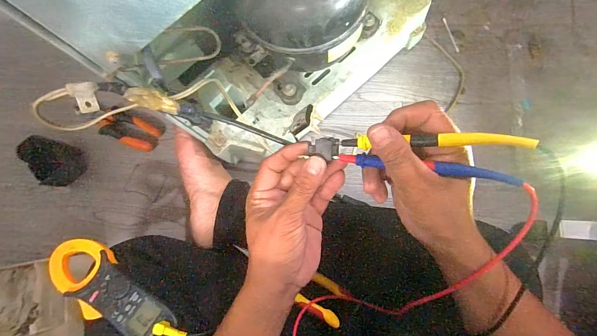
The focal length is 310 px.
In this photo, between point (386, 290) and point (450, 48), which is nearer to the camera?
point (386, 290)

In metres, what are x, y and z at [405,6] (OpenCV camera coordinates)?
(0.166, -0.252, 0.485)

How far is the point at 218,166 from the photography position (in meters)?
0.50

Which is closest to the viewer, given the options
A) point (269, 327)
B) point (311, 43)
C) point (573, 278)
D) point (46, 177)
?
point (269, 327)

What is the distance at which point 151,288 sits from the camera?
38.1 cm

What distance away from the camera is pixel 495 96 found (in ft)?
1.75

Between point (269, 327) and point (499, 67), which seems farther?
point (499, 67)

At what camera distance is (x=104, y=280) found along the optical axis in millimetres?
376

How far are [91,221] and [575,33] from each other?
0.91 meters

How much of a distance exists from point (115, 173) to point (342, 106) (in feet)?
1.44

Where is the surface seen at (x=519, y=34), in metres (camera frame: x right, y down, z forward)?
(0.394, -0.238, 0.555)

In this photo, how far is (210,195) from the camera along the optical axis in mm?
482

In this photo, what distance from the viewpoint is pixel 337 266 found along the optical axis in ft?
1.46

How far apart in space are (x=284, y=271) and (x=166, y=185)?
379 mm

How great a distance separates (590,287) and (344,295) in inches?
14.04

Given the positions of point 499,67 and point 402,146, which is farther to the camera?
point 499,67

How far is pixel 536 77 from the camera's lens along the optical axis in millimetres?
531

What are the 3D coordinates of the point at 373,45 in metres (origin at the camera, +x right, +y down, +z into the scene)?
(0.122, -0.200, 0.507)

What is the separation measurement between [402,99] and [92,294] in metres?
0.54

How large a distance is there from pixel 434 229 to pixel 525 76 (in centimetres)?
45.0

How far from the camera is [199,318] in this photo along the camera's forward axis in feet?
1.25

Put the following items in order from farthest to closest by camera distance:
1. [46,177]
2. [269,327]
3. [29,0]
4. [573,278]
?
[46,177] → [573,278] → [269,327] → [29,0]

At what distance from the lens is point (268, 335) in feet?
0.95
